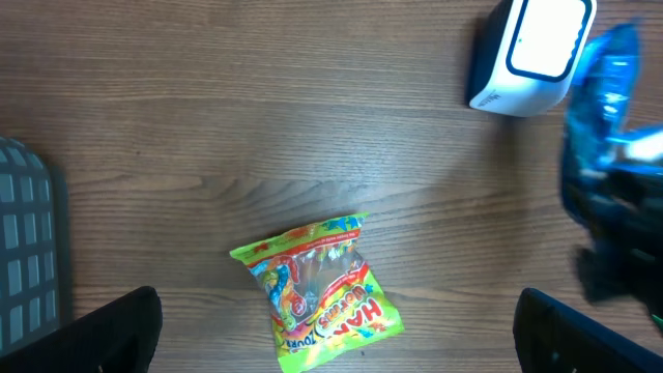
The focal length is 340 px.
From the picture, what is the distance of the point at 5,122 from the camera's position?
353 millimetres

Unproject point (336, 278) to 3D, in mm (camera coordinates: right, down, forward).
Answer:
(3, 96, 356)

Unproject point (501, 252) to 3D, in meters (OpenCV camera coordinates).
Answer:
(0.207, 0.079, 0.411)

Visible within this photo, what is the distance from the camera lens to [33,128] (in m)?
0.356

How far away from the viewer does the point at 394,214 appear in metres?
0.397

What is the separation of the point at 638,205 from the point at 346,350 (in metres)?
0.302

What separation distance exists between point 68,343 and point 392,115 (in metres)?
0.376

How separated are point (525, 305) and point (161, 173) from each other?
374 millimetres

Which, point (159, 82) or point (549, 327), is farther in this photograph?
point (159, 82)

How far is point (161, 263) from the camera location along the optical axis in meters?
0.366

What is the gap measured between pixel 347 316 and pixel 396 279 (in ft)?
0.249

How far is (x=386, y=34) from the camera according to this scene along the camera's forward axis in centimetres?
40.3

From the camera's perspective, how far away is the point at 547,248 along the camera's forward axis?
1.371 feet

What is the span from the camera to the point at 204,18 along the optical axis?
38.0 centimetres

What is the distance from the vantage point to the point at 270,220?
0.381m

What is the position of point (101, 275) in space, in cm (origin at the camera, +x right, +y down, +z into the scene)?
(-25.1, 9.4, 35.9)

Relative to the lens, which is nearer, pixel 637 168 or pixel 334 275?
pixel 637 168

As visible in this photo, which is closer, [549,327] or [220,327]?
[549,327]

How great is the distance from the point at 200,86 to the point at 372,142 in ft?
0.675

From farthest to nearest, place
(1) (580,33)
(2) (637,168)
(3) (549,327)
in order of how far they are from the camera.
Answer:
(1) (580,33)
(2) (637,168)
(3) (549,327)

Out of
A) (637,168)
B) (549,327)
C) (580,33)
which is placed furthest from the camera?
(580,33)

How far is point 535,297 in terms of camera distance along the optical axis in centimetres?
8.5

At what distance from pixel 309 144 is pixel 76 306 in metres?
0.305
